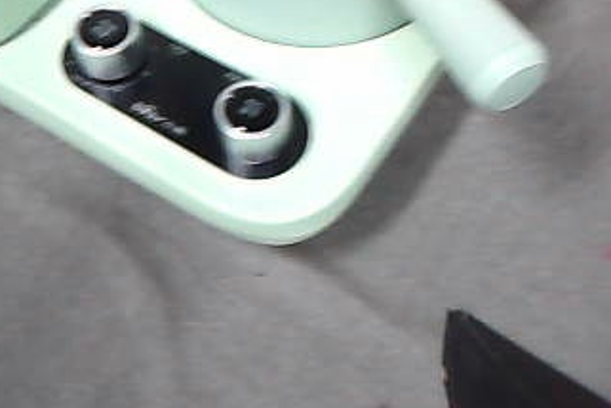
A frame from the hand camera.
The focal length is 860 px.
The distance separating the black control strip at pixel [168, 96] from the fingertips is 286 mm.
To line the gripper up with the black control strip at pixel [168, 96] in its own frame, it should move 16 mm to the left and 56 mm down.
